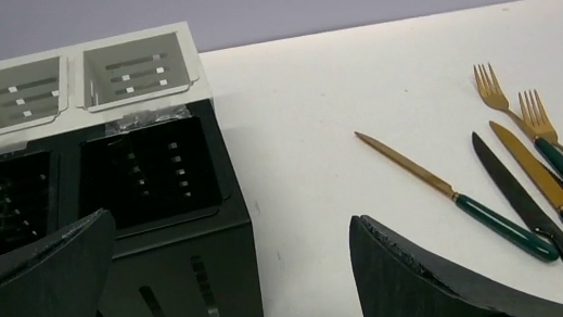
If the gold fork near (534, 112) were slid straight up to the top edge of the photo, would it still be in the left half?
no
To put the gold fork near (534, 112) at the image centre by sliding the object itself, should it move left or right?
left
